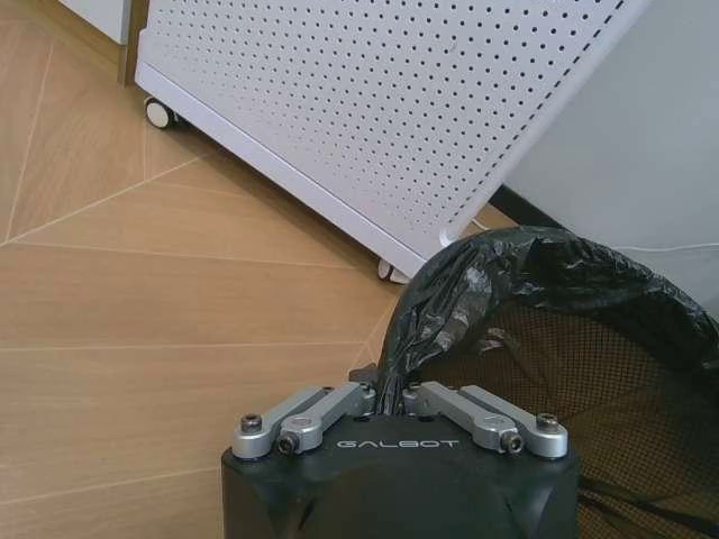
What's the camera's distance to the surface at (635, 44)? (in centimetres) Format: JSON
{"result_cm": 83.7}
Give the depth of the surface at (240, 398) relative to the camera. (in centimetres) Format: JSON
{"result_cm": 49.3}
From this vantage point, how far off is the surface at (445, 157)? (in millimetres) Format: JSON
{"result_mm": 556}
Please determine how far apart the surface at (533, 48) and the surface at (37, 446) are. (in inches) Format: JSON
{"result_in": 23.9}
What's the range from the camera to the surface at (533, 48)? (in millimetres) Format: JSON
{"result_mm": 459}
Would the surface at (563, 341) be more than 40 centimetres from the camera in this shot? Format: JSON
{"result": false}
